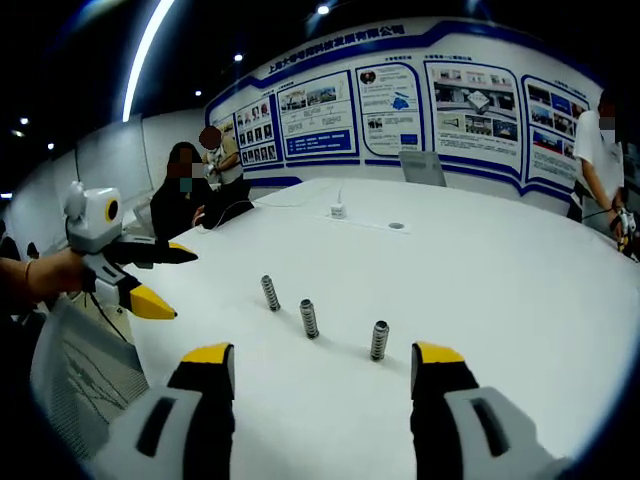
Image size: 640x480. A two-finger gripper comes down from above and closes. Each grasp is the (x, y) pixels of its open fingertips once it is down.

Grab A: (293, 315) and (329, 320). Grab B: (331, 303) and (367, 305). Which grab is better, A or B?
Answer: A

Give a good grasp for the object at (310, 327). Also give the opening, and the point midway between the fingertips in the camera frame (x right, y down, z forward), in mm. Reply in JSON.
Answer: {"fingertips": [[302, 336], [315, 307]], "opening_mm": 50, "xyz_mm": [-16, 88, 240]}

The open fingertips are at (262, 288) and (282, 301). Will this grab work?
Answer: Yes

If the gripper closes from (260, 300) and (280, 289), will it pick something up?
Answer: Yes

